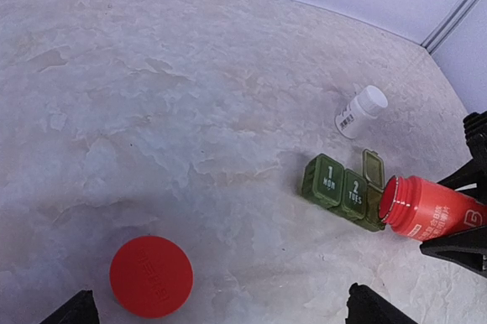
If the photo were rotated 180 degrees, would the small white bottle @ (370, 102) be to the right or left of the round red cap @ (152, 276)?
left
From the camera's view, to which side is the small white bottle @ (370, 102) displaced from the gripper, right or left?
right
To put a marker next to the red-orange bottle @ (421, 209) on the side nearest the round red cap @ (152, 276), should it go on the right or left of the red-orange bottle @ (421, 209) in the photo?
left
Subtracting the camera distance of the small white bottle @ (370, 102) from that of the round red cap @ (152, 276), is the result positive or negative?
negative
